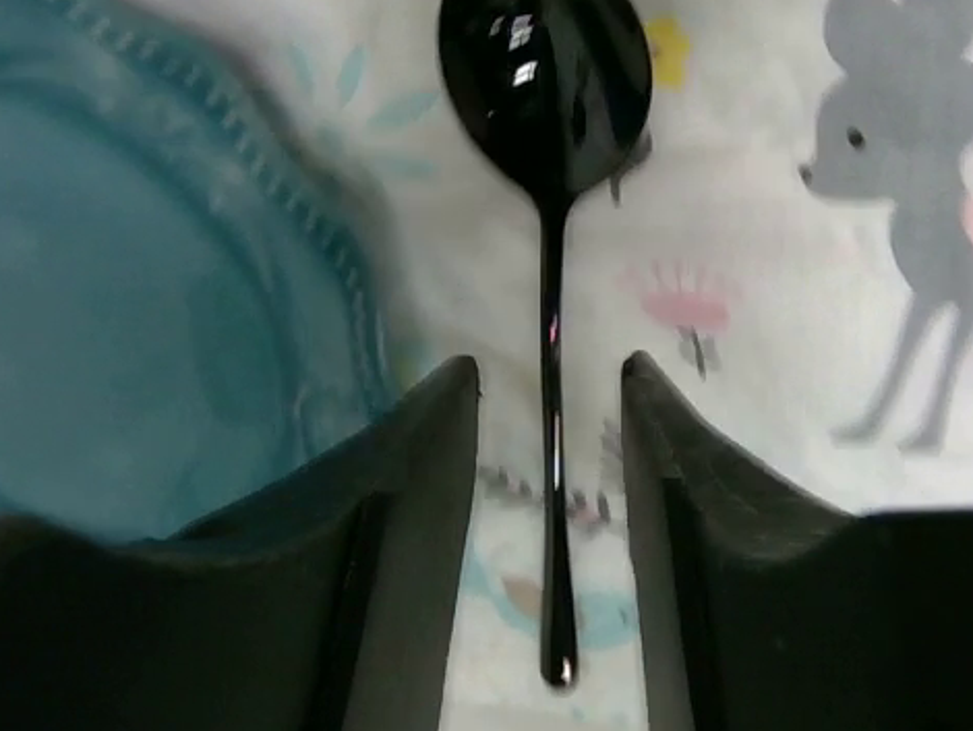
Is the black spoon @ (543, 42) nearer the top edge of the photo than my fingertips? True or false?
True.
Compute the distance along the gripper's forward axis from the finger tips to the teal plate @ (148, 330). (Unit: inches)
1.2 inches.
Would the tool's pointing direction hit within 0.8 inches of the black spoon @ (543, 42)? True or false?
False.
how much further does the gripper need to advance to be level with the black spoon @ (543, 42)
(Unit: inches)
1.3 inches.
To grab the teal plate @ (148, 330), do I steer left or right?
Left.
